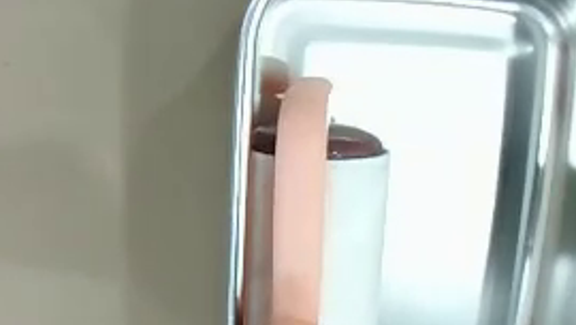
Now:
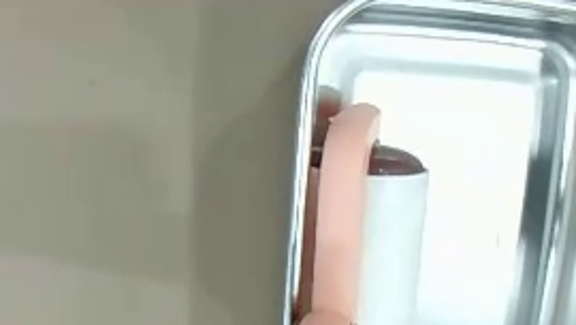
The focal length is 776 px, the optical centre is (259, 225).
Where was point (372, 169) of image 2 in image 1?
[329, 152]
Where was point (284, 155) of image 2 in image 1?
[222, 141]
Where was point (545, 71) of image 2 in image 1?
[519, 38]
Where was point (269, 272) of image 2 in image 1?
[214, 269]
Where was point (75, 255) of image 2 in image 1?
out of view
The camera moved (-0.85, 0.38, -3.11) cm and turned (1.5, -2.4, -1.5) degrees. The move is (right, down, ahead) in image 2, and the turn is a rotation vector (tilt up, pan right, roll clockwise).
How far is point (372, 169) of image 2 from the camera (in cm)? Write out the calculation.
In image 1: (329, 152)
Lens distortion: small
Corrected for the turn = (329, 152) rotated by (-1.5, 2.4, 1.5) degrees = (363, 174)
Shift in x = 363 - 372 = -9 px, too small to triangulate
Depth by eye ~ 23.6 cm
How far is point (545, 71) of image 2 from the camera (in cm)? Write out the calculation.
In image 1: (519, 38)
Lens distortion: too large to triangulate
Depth by eye ~ 27.6 cm
